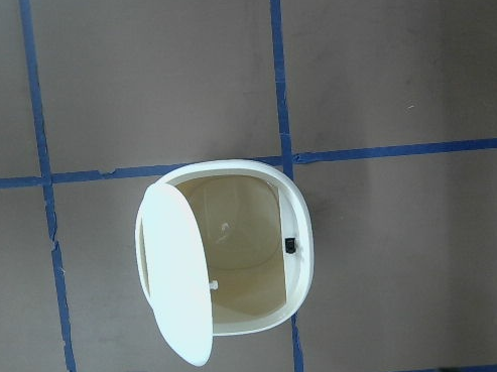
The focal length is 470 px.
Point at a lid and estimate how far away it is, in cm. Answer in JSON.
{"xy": [177, 274], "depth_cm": 32.7}
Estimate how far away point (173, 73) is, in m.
0.46
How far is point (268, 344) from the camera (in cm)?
49.9
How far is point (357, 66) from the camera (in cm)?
45.7
